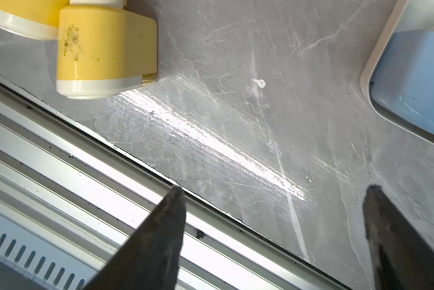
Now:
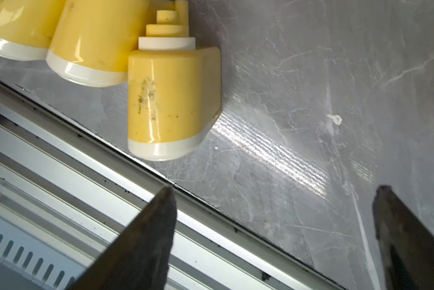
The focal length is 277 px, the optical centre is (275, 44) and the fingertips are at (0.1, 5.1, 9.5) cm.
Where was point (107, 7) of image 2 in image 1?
out of view
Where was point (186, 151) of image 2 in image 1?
[108, 93]
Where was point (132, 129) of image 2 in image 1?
[58, 71]
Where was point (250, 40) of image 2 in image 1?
[184, 13]
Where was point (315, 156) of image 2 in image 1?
[242, 117]
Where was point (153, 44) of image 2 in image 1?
out of view
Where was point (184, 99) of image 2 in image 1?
[107, 45]
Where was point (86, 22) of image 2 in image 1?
out of view
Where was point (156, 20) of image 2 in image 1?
out of view
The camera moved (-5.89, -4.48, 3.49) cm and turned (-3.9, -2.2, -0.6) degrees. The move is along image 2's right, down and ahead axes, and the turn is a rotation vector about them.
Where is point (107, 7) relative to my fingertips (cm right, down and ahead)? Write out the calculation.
Match in image 1: out of view, so can't triangulate
Depth by eye ≈ 16.4 cm
Right of the camera ≈ -10.0 cm
Down from the camera ≈ -2.0 cm
Offset = (right, down, depth) - fingertips = (-10.0, -2.0, 16.4) - (0.1, 5.1, 9.5) = (-10.1, -7.1, 6.9) cm
Between the fingers? no
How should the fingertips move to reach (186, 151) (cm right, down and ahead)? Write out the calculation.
Match in image 1: (108, 93)
Lens distortion: small
Without the rotation = (108, 93) rotated by (3.9, 2.2, 0.6) degrees = (123, 71)
Parallax in y = 71 - 151 = -80 px
Pixels from centre = 71 - 44 = 27 px
Depth = (focal length * move down - pixels from centre * move ahead) / parallax = (277 * (-4.48) - 27 * 3.49) / (-80) = (-1240.96 - 94.23) / (-80) = -1335.19 / (-80) = 16.7 cm
Right of the camera ≈ -5.3 cm
Down from the camera ≈ 6.0 cm
Offset = (right, down, depth) - fingertips = (-5.3, 6.0, 16.7) - (0.1, 5.1, 9.5) = (-5.4, 0.9, 7.2) cm
Between the fingers? no
